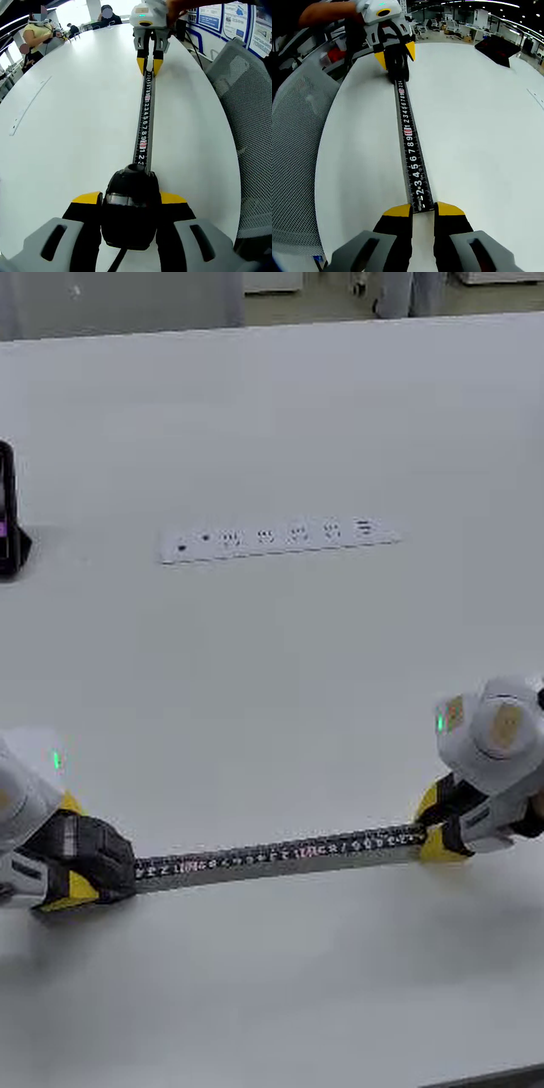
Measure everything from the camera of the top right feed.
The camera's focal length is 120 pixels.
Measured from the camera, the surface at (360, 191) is 13.7 cm away.
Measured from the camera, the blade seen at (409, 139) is 16.1 cm away.
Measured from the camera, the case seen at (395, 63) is 22.3 cm away.
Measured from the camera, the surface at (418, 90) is 22.3 cm away.
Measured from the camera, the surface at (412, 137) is 16.3 cm away.
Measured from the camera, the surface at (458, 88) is 21.4 cm away.
